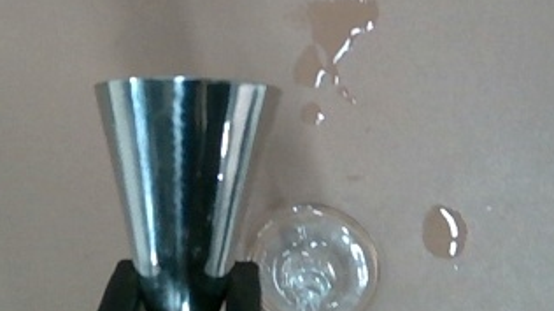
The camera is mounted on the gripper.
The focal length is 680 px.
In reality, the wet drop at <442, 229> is 2 centimetres wide.
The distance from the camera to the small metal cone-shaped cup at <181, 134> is 13 centimetres.
